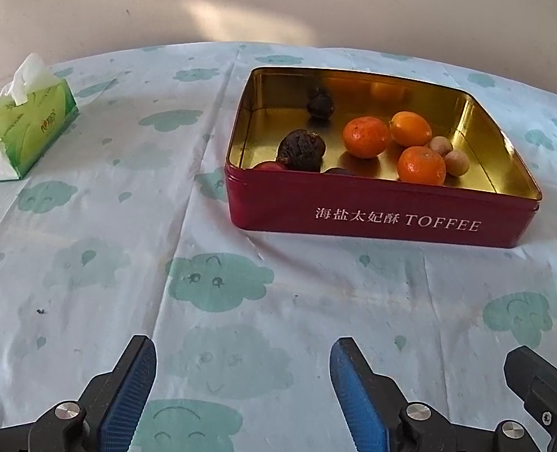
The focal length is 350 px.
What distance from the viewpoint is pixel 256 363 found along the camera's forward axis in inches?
6.94

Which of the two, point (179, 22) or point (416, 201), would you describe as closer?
point (416, 201)

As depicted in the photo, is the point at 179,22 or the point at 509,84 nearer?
the point at 509,84

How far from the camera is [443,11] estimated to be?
531 millimetres

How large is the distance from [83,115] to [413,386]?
0.439 meters

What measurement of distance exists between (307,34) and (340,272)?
0.564 metres

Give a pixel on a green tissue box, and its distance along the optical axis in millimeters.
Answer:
(18,135), 270 millimeters

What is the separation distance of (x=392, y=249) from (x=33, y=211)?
298 mm

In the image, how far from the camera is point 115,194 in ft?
0.876

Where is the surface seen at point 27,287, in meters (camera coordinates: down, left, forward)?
(0.042, 0.180, 0.200)

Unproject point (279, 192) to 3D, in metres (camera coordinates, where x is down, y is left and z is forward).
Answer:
(-0.021, -0.001, 0.216)

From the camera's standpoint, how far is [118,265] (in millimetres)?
217

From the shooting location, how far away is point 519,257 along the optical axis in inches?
9.04

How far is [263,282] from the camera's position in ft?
0.695

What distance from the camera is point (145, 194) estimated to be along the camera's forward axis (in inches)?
10.49

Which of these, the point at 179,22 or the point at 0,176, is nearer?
the point at 0,176

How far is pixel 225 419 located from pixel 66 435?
0.113 m

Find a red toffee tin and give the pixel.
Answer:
(381, 222)

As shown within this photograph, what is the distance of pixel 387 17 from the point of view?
56.3 centimetres
